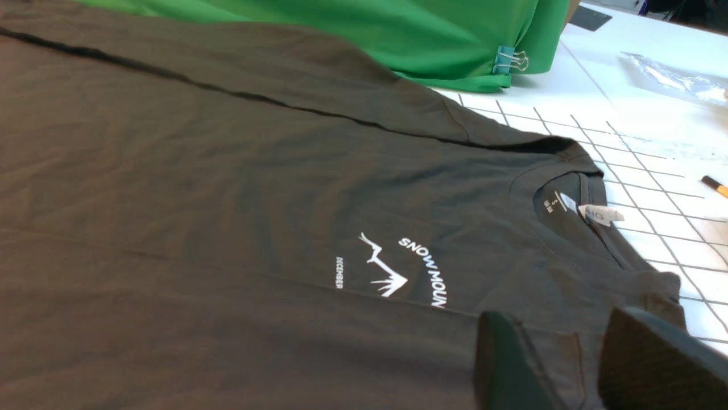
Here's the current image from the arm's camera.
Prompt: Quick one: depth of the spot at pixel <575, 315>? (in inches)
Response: It's 13.9 in away.

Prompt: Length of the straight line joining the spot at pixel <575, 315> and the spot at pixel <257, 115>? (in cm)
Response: 34.3 cm

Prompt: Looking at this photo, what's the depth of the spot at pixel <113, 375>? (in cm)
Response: I'd say 25.2 cm.

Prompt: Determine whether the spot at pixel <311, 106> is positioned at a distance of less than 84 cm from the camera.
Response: yes

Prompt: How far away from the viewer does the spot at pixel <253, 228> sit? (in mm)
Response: It's about 380 mm away.

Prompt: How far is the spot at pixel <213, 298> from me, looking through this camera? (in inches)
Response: The depth is 12.1 in.

